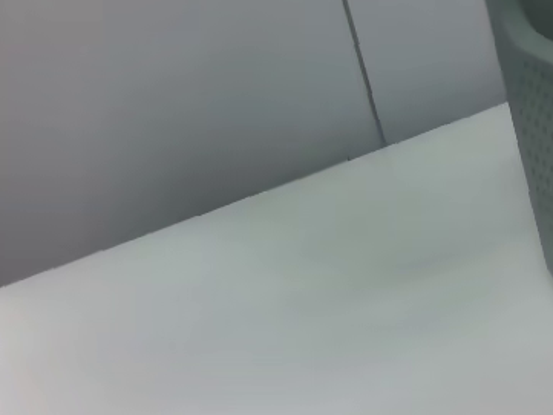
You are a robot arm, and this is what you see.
1. Find how much deeper pixel [179, 22] is than pixel [186, 291] in this image. (Unit: millimeters) Just the number.
157
2. Find how much deeper pixel [52, 279] is than pixel [543, 48] in this image. (Unit: millimeters) Just the number.
347
3. Find how much deeper pixel [359, 258] is than pixel [546, 412] in this image. (Unit: millimeters) Just the number.
187
4. Determine whether pixel [199, 250] is located at a distance greater than 450 millimeters from the camera.
Yes.
5. Kindly provide the distance between pixel [546, 412] and pixel [543, 48]. (Unit: millimeters) Just the number.
164
